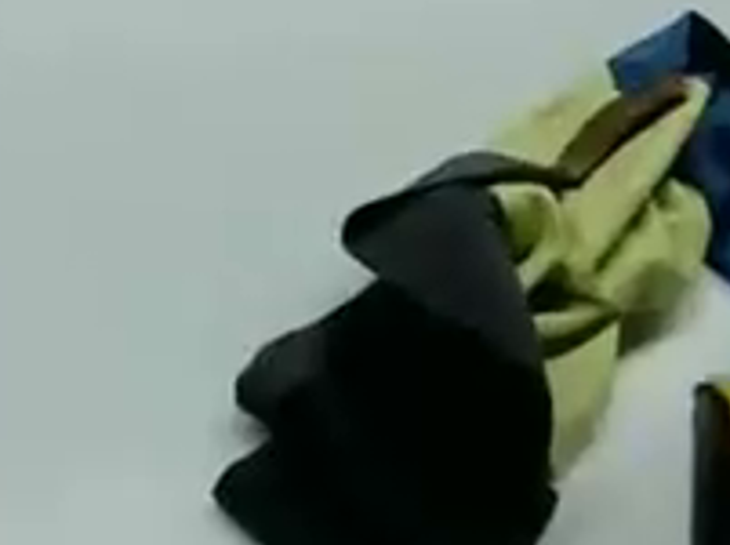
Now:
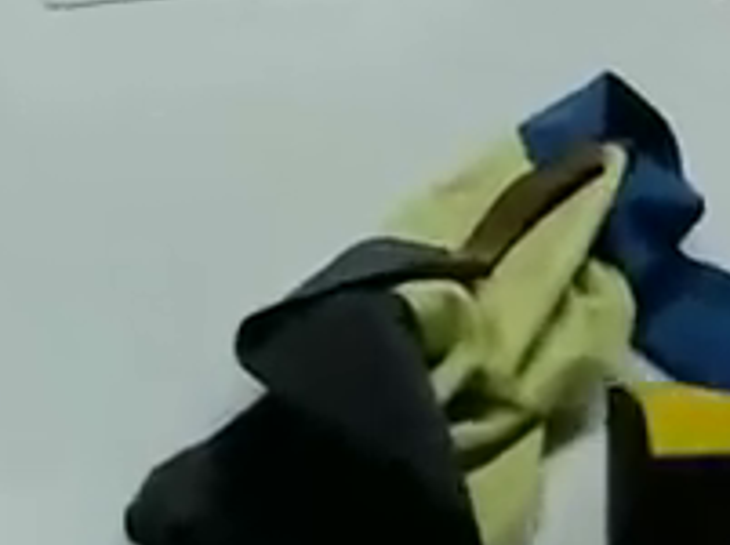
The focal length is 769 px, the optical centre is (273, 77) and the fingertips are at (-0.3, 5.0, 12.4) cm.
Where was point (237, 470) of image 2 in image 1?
[341, 347]
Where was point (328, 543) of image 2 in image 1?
[418, 410]
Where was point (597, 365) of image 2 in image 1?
[672, 272]
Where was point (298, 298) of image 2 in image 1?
[400, 194]
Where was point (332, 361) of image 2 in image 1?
[428, 248]
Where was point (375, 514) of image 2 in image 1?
[462, 382]
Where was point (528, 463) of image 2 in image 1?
[604, 358]
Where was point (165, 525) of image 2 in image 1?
[275, 390]
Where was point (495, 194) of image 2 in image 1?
[585, 118]
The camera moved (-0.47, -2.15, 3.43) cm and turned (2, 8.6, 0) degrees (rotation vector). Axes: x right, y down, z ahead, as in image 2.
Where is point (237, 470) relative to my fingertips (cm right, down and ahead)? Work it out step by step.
Same point in image 1: (341, 347)
Lens distortion: too large to triangulate
Depth by eye ≈ 22.9 cm
Right of the camera ≈ -1.2 cm
Down from the camera ≈ 12.9 cm
From the fingertips = (right, down, depth) − fingertips = (-1.2, 12.9, 22.9) − (-0.3, 5.0, 12.4) = (-0.9, 7.9, 10.5) cm
If I closed now, would that point be between the fingertips? no
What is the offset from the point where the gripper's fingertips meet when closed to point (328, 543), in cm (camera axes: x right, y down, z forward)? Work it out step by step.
Same point in image 1: (418, 410)
Lens distortion: too large to triangulate
Depth by eye ≈ 19.8 cm
Right of the camera ≈ 1.6 cm
Down from the camera ≈ 13.9 cm
From the fingertips = (right, down, depth) − fingertips = (1.6, 13.9, 19.8) − (-0.3, 5.0, 12.4) = (1.9, 8.9, 7.4) cm
If I closed now, would that point be between the fingertips? no
